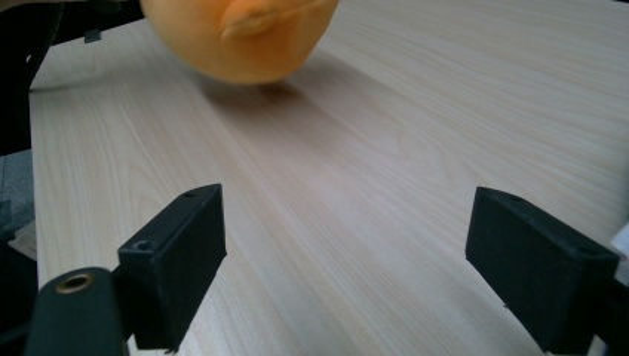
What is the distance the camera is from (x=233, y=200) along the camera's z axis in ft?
0.706

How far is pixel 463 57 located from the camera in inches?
12.44

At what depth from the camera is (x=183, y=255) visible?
71 mm

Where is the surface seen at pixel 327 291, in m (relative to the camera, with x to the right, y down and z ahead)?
(0.007, 0.058, 0.165)

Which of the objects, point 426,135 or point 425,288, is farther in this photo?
point 426,135

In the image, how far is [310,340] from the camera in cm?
14.9

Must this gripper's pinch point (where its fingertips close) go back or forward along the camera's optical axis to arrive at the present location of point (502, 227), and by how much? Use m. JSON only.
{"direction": "back", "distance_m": 0.029}

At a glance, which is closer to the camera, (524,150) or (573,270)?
(573,270)

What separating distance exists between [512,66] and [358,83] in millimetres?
143

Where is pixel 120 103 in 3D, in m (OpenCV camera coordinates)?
(-0.195, -0.076, 0.324)

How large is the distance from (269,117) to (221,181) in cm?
7.7

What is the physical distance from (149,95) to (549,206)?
0.353 m

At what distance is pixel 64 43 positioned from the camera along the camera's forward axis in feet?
1.526

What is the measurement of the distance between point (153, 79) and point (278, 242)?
270 millimetres

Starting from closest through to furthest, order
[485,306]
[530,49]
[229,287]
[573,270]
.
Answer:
[573,270]
[485,306]
[229,287]
[530,49]

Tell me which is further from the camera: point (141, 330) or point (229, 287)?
point (229, 287)

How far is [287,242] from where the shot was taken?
0.188 metres

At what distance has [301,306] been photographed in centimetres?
16.0

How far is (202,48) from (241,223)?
0.128m

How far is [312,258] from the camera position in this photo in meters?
0.179

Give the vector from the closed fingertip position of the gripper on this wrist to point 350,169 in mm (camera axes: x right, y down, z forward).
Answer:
(17, -12, 112)

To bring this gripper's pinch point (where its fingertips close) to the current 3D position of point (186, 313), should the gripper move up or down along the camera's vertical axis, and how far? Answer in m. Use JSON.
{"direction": "down", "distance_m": 0.024}

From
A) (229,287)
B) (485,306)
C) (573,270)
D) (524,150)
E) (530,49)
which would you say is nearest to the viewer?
(573,270)

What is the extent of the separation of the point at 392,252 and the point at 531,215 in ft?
0.341

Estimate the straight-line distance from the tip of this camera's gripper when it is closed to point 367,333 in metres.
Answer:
0.076

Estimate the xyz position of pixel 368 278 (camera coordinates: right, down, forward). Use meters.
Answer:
(0.028, 0.052, 0.167)

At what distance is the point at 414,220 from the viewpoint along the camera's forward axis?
189 mm
